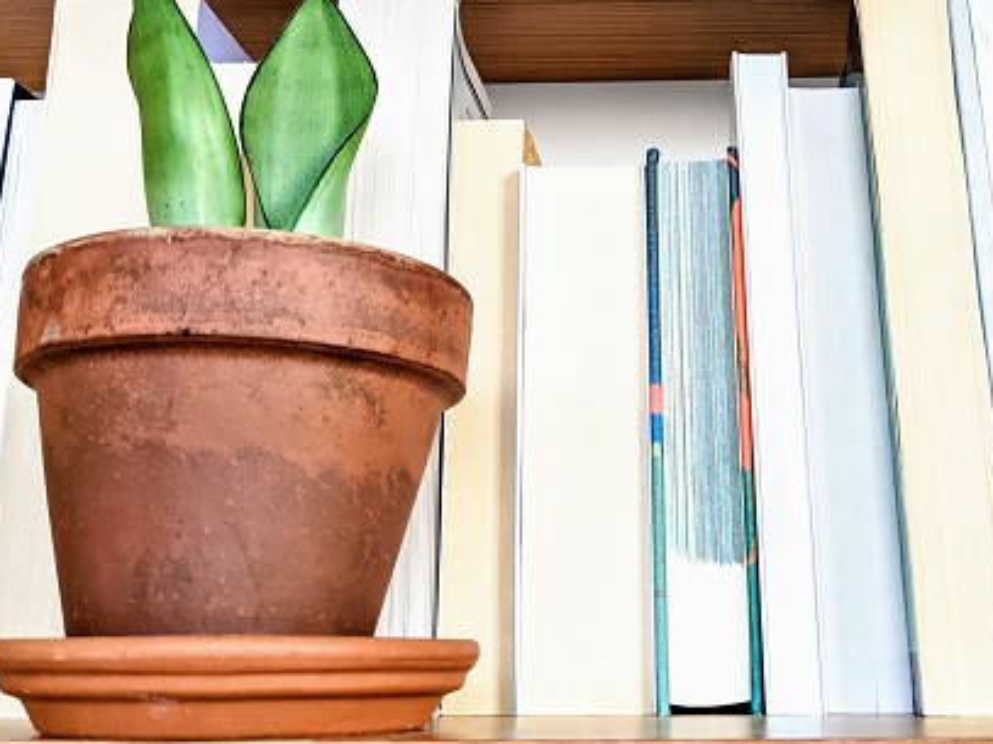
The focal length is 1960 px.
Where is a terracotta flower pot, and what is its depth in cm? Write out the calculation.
Location: (235, 425)
Opposite edges: (54, 532), (459, 289)
Apparent span = √((459 − 54)² + (532 − 289)²) = 472 px
True span ≈ 13.3 cm
Depth = focal length × true span ÷ apparent span = 1960 × 13.3 ÷ 472 = 55.2 cm
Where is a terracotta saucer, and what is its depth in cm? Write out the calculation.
Location: (228, 684)
Opposite edges: (3, 689), (462, 684)
Apparent span = √((462 − 3)² + (689 − 684)²) = 459 px
True span ≈ 12.1 cm
Depth = focal length × true span ÷ apparent span = 1960 × 12.1 ÷ 459 = 51.7 cm
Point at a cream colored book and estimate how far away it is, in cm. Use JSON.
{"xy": [935, 352], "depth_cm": 62.2}
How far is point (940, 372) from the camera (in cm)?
61.9
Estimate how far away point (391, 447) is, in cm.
57.8
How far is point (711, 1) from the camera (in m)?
0.779
